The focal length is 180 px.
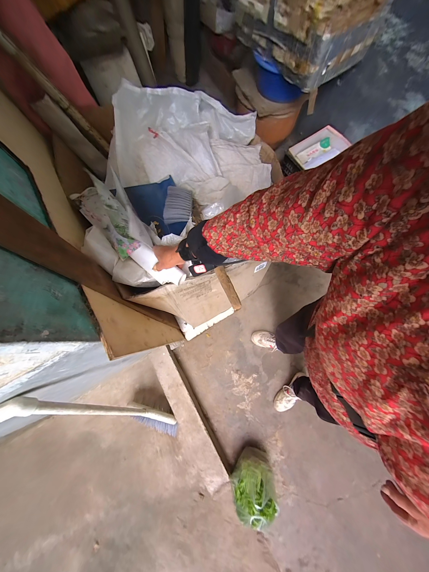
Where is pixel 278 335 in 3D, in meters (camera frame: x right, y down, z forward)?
(0.286, 0.220, 0.817)

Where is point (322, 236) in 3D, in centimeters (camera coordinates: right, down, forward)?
(11.3, -5.2, 19.3)

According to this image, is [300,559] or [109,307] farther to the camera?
[300,559]

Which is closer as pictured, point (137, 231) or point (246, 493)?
point (137, 231)

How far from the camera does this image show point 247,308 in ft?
3.80

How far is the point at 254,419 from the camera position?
1.00 m

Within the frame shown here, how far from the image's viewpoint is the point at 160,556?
0.82 m

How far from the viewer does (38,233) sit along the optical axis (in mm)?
328

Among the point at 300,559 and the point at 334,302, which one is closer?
the point at 334,302

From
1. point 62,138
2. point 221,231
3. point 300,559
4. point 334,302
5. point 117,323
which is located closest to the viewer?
point 334,302

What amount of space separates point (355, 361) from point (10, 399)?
0.60 meters

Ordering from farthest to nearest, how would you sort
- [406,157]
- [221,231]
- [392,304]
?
[221,231] > [392,304] > [406,157]

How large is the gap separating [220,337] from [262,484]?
66.8 cm

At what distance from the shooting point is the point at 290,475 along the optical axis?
934 mm

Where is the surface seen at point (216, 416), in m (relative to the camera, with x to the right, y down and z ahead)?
(0.011, 0.708, 0.995)

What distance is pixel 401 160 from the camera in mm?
121

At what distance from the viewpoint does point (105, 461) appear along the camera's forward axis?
0.98 metres

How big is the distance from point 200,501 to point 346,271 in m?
1.30

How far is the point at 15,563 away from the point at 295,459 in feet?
4.34

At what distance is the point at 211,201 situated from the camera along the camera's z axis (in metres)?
0.71

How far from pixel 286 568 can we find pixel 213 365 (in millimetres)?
937

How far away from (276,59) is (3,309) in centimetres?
145.2

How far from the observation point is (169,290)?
538 millimetres
